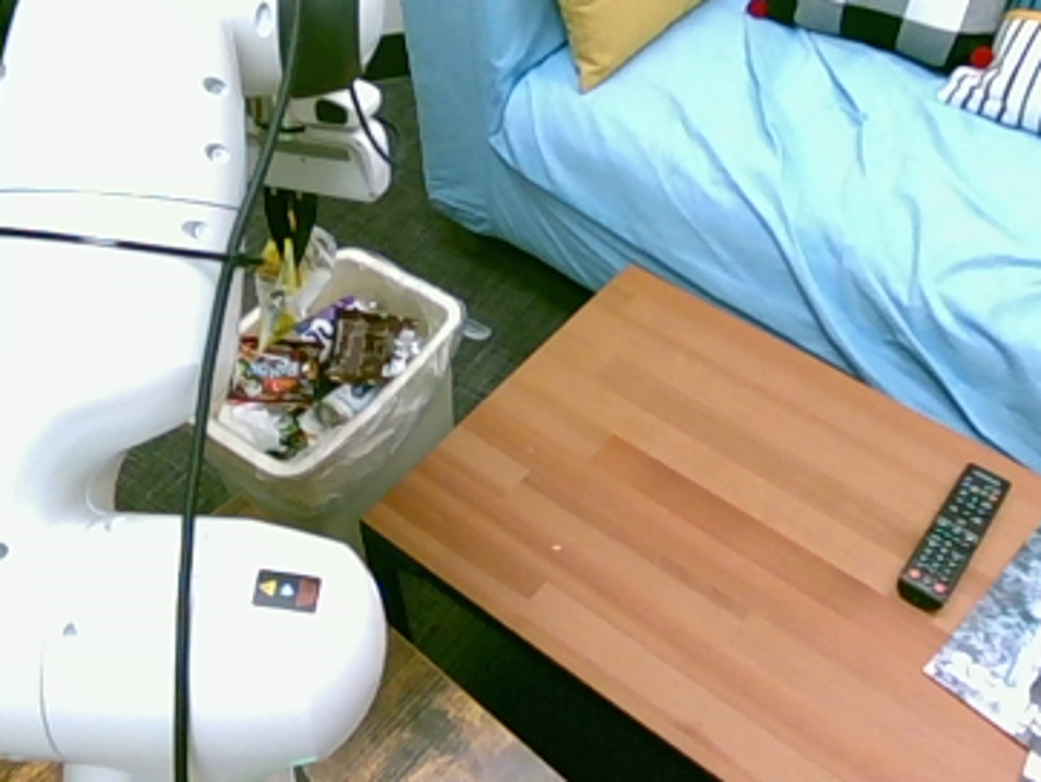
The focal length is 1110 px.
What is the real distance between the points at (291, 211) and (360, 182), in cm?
9.3
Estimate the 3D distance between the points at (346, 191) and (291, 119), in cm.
9.0
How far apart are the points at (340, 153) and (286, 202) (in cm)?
9.1
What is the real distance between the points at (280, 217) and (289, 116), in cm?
13.0
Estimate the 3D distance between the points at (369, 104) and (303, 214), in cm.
14.1
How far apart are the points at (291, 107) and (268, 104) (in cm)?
2.2
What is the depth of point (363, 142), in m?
1.065
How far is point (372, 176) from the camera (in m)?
1.084
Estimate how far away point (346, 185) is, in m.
1.099
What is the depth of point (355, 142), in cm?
106.5
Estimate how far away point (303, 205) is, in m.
1.132
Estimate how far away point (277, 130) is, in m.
1.075
